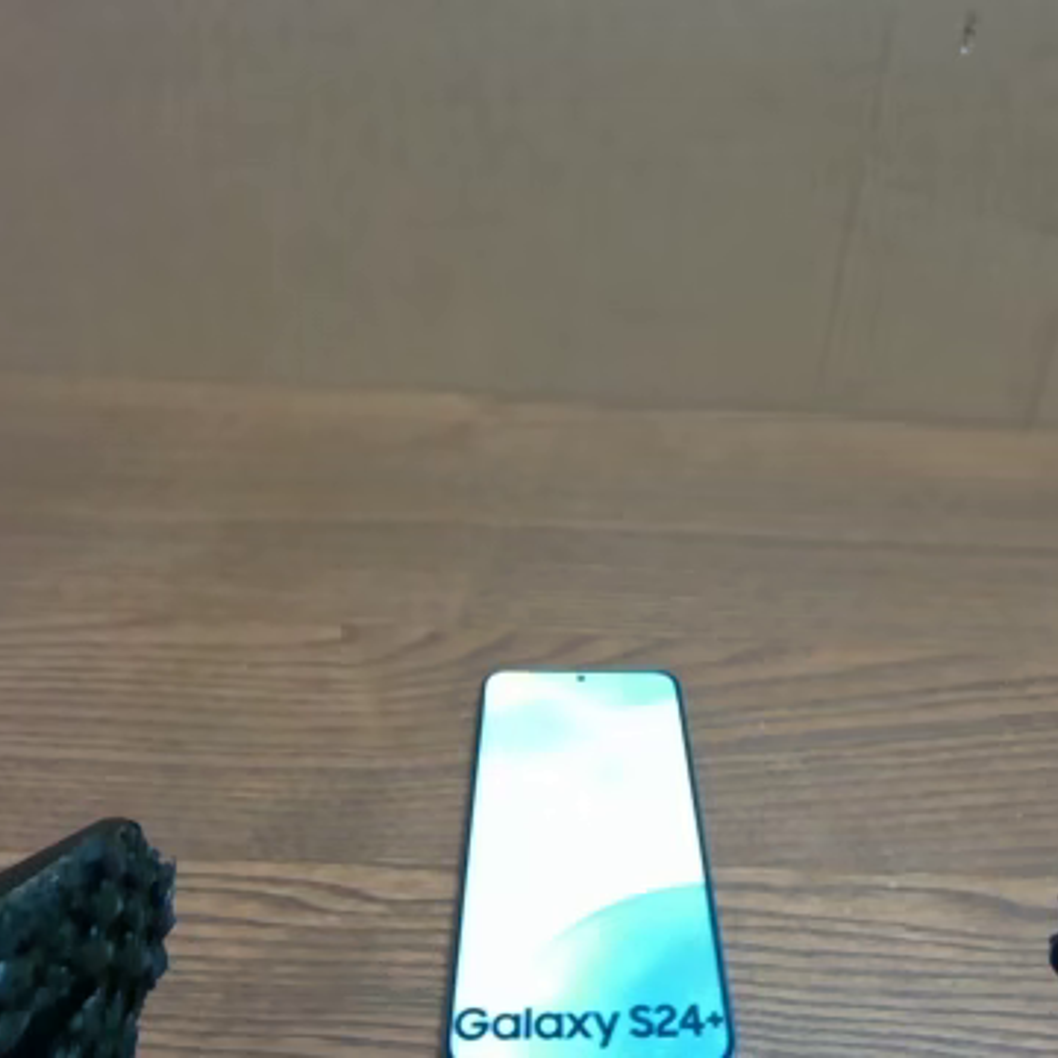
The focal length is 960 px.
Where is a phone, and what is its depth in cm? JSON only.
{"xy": [586, 941], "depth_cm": 26.8}
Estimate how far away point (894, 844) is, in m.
0.32
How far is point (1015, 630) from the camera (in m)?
0.43
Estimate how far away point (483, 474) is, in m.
0.53
